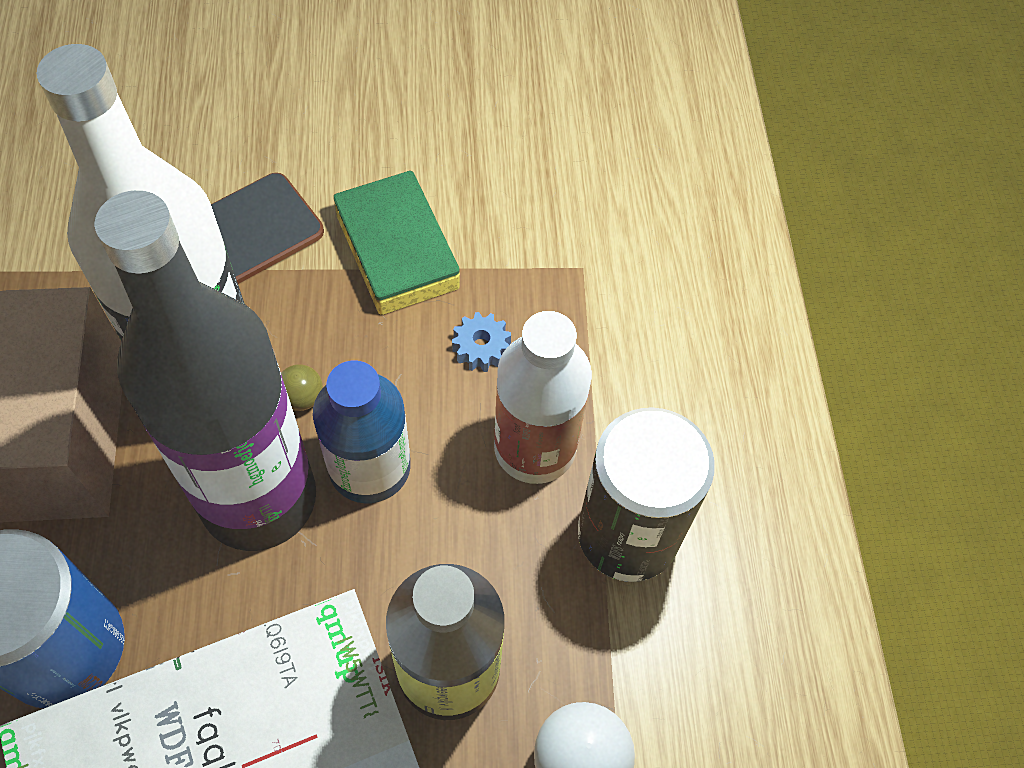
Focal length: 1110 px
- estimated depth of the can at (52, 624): 22 in.
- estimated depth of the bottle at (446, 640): 22 in.
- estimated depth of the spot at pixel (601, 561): 27 in.
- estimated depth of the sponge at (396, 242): 31 in.
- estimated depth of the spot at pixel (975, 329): 66 in.
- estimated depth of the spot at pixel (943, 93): 75 in.
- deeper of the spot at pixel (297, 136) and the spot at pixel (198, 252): The spot at pixel (297, 136).
